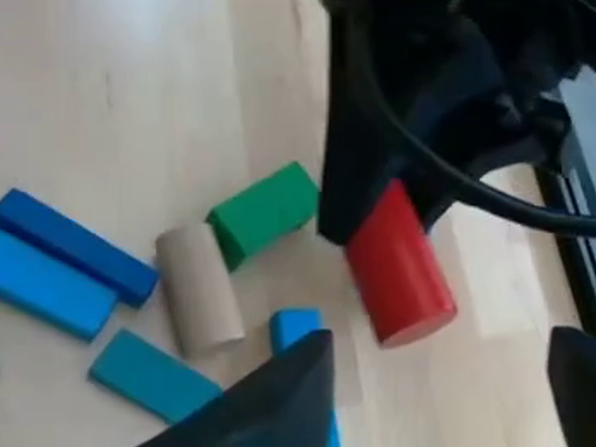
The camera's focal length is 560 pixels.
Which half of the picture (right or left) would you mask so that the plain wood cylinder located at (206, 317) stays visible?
right
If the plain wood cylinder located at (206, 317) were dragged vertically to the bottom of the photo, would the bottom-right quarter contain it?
no
